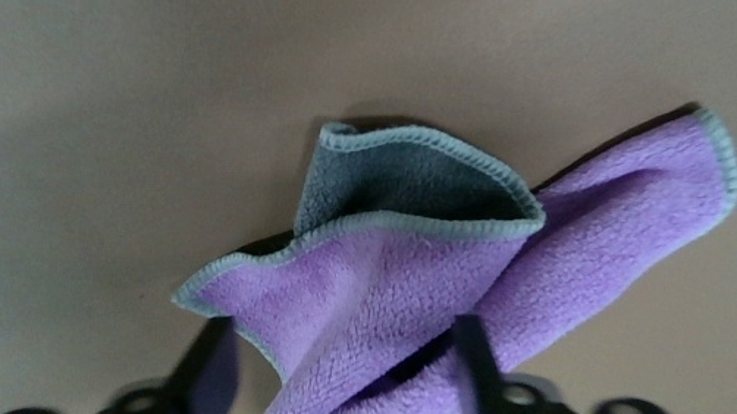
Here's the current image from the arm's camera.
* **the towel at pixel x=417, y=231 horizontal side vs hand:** Right
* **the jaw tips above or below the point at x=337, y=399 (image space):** Above
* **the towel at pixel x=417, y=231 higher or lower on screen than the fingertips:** Higher
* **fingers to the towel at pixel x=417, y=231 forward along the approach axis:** 0.8 cm
